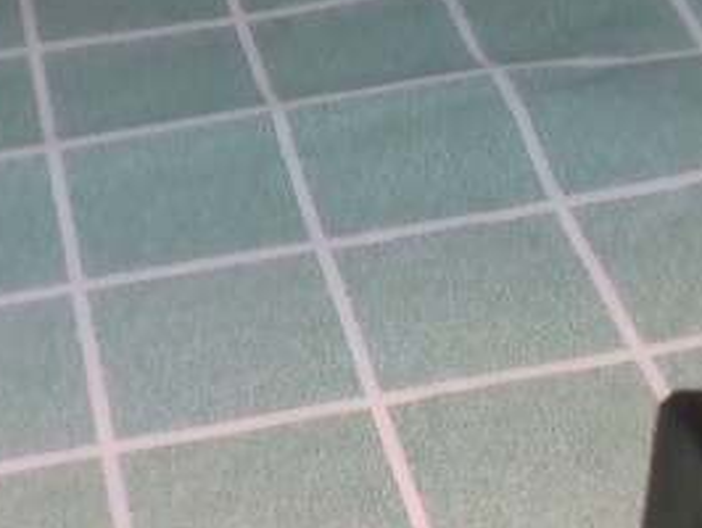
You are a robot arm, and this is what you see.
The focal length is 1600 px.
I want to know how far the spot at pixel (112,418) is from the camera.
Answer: 11.2 inches.
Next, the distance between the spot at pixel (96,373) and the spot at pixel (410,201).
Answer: 2.9 inches.
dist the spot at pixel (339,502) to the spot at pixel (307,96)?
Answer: 4.2 inches.
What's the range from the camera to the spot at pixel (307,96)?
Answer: 13.6 inches.
